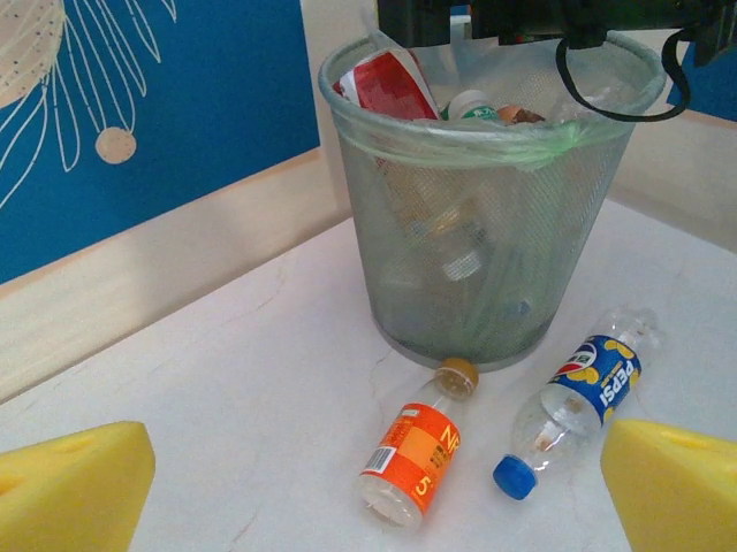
The scene depth at the blue cap @ x=515, y=476 is 35.0 centimetres.
The scene depth at the surface at x=578, y=355 is 41.8 centimetres.
The scene depth at the surface at x=340, y=369 is 48.7 centimetres.
